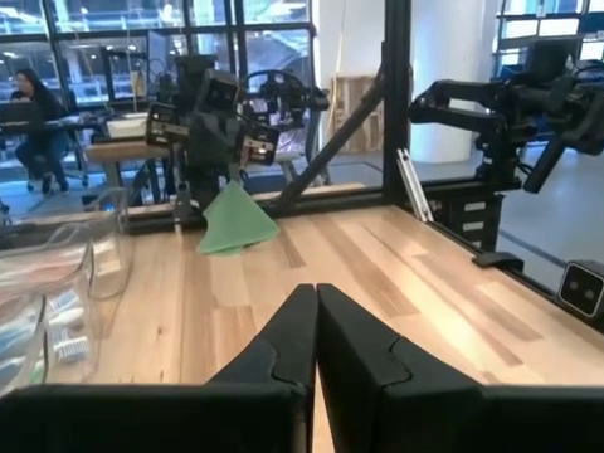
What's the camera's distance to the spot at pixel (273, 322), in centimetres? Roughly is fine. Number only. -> 8
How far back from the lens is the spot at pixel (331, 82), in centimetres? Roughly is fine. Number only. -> 438
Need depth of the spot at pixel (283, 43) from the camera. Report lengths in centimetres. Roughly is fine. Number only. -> 424
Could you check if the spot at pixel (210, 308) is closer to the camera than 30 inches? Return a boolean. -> true
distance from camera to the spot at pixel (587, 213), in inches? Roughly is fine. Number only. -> 126
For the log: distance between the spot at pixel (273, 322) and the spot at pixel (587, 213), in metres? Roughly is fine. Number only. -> 3.81
